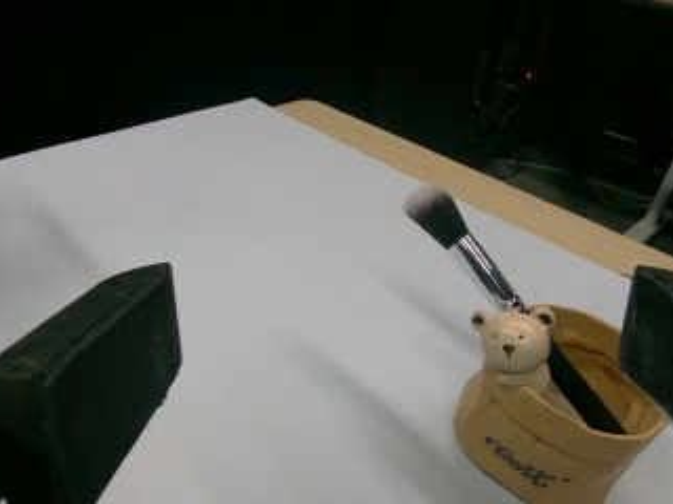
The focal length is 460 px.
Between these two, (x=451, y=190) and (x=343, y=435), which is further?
(x=451, y=190)

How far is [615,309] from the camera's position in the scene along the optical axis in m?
0.33

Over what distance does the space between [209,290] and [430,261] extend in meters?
0.18

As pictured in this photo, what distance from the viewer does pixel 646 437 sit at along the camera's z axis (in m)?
0.17

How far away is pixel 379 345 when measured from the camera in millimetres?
309

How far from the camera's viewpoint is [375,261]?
1.246 feet

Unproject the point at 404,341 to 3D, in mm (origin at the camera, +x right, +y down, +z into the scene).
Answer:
(47, 61, 311)

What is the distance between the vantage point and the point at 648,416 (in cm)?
19.1

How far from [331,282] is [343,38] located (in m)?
1.41

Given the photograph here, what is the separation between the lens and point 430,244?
1.310 feet

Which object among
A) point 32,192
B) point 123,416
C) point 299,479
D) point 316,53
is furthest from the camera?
point 316,53

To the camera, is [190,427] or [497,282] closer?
[497,282]

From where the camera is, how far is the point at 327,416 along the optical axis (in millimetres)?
266

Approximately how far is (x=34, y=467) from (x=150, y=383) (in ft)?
0.08

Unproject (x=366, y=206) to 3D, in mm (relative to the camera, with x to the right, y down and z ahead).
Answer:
(31, -44, 447)

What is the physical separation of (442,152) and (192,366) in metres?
1.64

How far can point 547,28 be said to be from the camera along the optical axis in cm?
179.0
